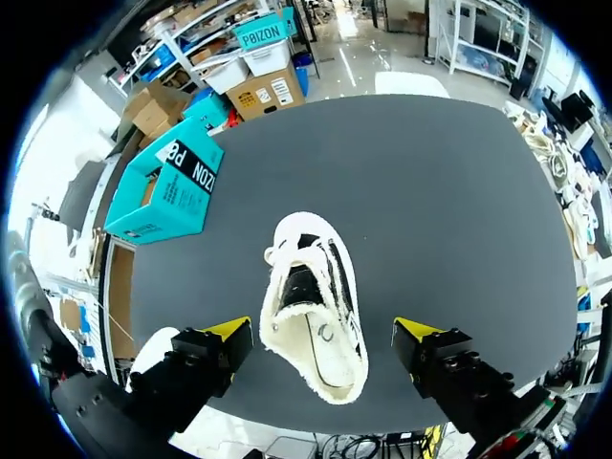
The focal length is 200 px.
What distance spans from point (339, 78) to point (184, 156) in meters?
2.026

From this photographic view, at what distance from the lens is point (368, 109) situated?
380mm

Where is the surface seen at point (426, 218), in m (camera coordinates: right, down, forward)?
(0.167, -0.038, 0.277)

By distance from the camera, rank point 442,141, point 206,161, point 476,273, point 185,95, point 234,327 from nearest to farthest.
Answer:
point 234,327 < point 476,273 < point 442,141 < point 206,161 < point 185,95

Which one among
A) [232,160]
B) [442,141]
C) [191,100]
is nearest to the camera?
[442,141]

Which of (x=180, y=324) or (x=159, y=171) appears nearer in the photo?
(x=180, y=324)

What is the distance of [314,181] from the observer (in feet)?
1.125

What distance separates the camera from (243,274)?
32.1 centimetres

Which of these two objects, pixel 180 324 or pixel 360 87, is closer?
pixel 180 324

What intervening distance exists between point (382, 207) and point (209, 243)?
1.069ft

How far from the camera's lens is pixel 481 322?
0.209m

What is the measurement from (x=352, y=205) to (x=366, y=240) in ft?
0.206

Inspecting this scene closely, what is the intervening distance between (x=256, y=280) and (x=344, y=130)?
0.338 meters

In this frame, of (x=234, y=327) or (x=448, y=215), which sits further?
(x=448, y=215)

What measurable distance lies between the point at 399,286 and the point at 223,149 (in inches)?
20.23

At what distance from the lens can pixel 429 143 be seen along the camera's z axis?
1.041 feet

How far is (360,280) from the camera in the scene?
27.5 cm

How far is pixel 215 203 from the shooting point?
389 mm

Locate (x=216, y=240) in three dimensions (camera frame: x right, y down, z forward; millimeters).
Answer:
(-200, -6, 357)

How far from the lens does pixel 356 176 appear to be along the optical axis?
1.075 ft

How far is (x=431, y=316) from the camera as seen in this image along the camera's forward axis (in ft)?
0.773

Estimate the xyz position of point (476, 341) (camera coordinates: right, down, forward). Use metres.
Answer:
(0.234, 0.146, 0.202)

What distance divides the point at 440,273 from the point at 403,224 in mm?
94
